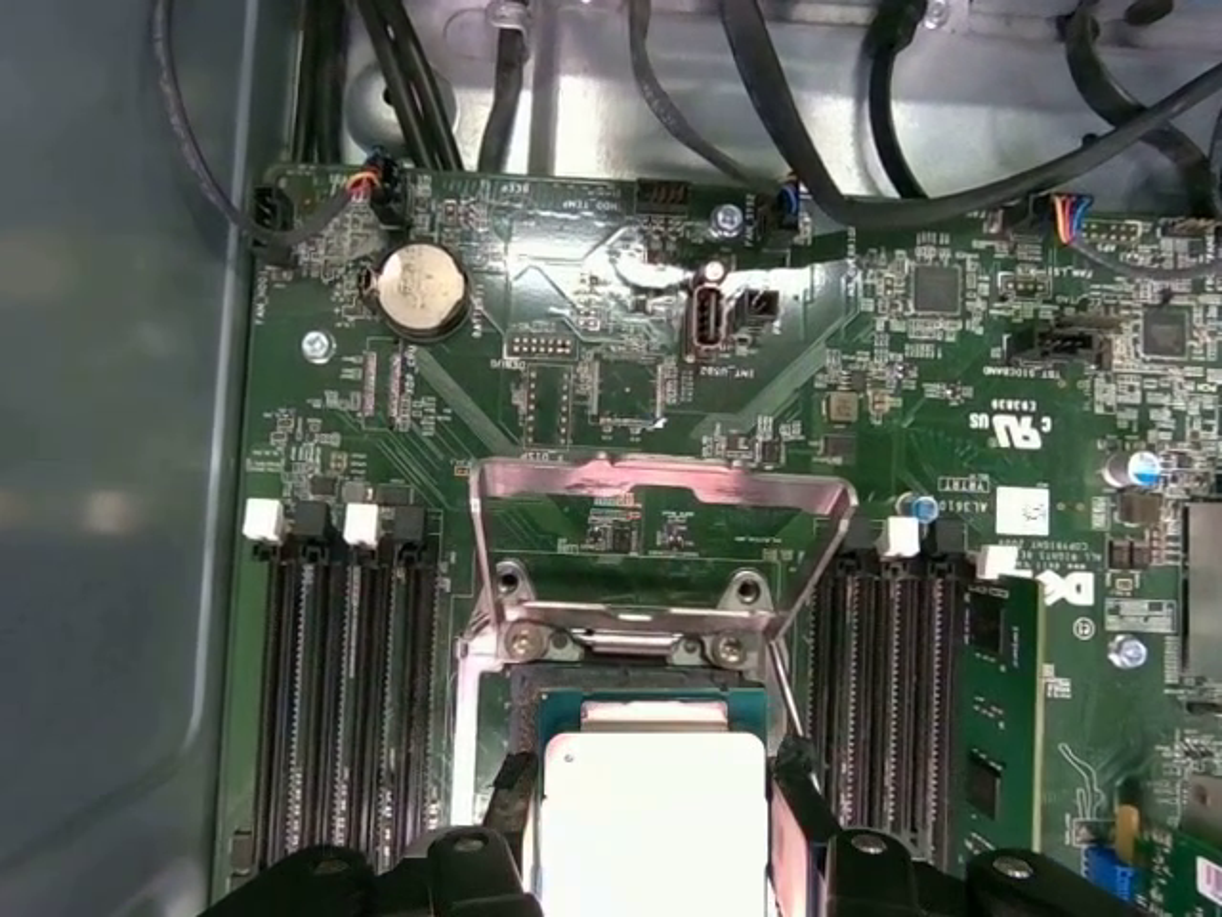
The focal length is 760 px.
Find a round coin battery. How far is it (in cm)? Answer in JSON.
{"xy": [417, 289], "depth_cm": 17.2}
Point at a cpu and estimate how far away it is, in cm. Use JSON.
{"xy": [655, 814], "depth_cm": 14.4}
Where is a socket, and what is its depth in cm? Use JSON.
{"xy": [596, 677], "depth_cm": 16.3}
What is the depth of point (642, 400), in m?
0.18
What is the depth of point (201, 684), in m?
0.17
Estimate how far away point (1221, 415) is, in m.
0.19
